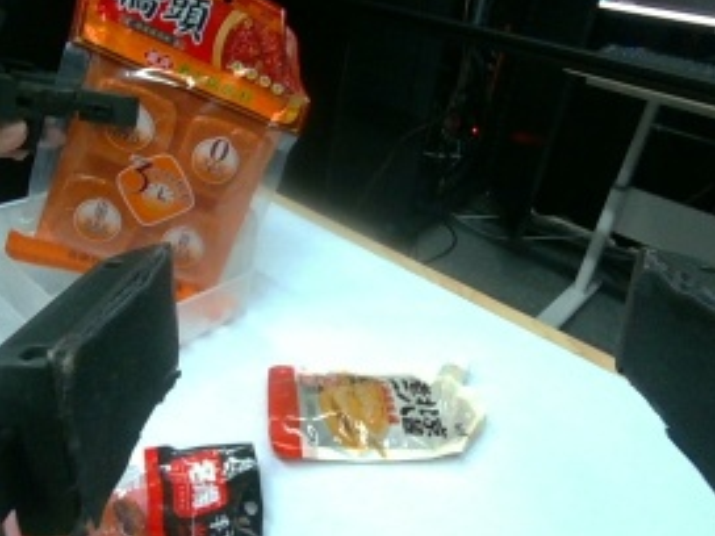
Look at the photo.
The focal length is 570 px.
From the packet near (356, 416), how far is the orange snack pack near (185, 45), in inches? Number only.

11.8

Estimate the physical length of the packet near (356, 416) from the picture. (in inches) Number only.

6.2

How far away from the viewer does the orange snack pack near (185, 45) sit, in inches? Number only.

16.8

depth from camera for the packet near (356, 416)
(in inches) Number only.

15.8

